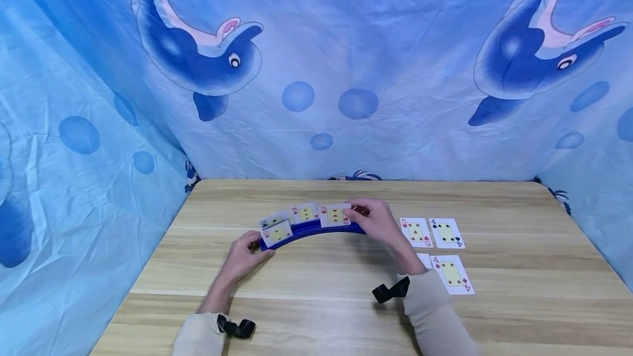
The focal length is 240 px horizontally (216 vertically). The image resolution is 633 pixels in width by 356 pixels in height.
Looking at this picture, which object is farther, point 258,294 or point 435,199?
point 435,199

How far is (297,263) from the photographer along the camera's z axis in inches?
21.16

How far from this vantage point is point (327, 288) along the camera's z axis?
497mm

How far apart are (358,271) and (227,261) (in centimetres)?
27.3

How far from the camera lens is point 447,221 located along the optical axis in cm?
58.8

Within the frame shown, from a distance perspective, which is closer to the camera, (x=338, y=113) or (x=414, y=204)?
(x=338, y=113)

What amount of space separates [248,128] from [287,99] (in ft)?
0.435

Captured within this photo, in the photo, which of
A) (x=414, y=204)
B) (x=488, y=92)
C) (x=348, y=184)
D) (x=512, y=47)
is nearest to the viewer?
(x=512, y=47)

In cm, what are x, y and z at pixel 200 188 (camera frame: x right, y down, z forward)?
(-33.5, 3.5, 72.2)

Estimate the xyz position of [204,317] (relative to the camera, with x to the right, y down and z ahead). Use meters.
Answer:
(-0.185, 0.257, 0.416)

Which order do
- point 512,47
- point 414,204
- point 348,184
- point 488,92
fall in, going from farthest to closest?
1. point 348,184
2. point 414,204
3. point 488,92
4. point 512,47

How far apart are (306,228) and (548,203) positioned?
63.6cm

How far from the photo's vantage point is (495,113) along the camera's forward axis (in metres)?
0.510

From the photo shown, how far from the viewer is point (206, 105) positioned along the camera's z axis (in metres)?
0.559

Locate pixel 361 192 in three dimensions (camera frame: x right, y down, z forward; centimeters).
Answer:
(12.8, 4.5, 68.0)

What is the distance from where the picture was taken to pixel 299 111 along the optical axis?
563 mm

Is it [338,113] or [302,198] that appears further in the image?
[302,198]

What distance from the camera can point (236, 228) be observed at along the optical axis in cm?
61.7

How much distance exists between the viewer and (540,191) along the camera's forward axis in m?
0.639

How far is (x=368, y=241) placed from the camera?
0.562 m

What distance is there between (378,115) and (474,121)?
218 millimetres

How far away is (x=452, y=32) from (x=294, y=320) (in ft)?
2.102

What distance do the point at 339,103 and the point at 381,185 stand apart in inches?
11.72
